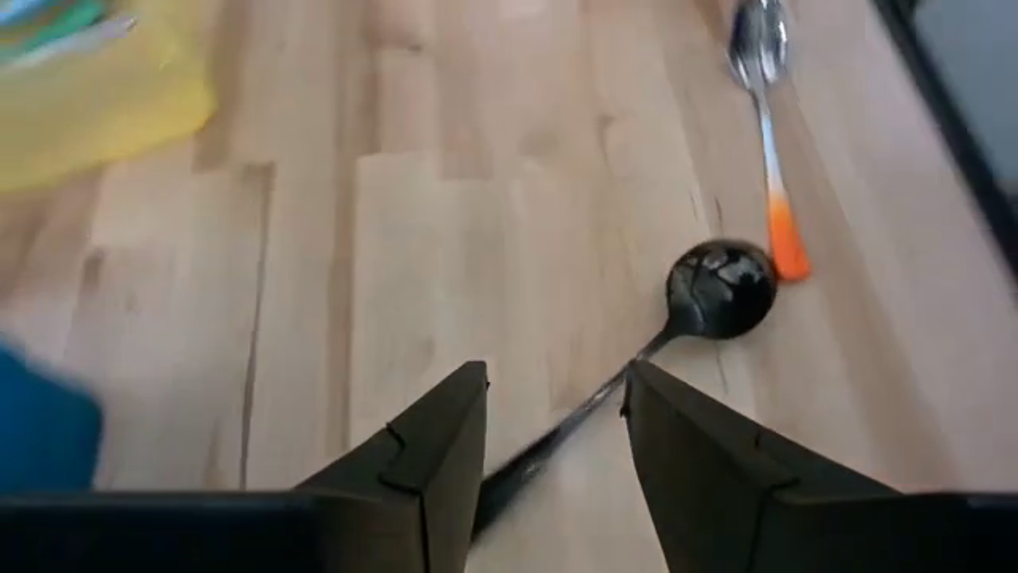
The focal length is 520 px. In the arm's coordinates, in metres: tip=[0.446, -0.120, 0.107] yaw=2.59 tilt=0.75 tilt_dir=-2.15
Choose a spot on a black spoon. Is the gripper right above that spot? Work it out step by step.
Black spoon: at (722, 277)
Where the gripper would land: (533, 444)
Error right in the picture: about 0.089 m
Error up in the picture: about 0.073 m
Picture right, in the arm's axes = (cos(yaw), sin(yaw)) = (cos(2.59), sin(2.59)) = (-0.852, 0.524)
Picture up, in the arm's axes = (-sin(yaw), cos(yaw)) = (-0.524, -0.852)
Move = error right * picture right + error up * picture up = 0.089 * (-0.852, 0.524) + 0.073 * (-0.524, -0.852) = (-0.114, -0.016) m
Target = tip + move = (0.446, -0.120) + (-0.114, -0.016) = (0.332, -0.136) m
Length of the move = sqrt((-0.114)^2 + (-0.016)^2) = 0.115 m
Lined up (within 0.02 m)? 0.115 >= 0.02, so no
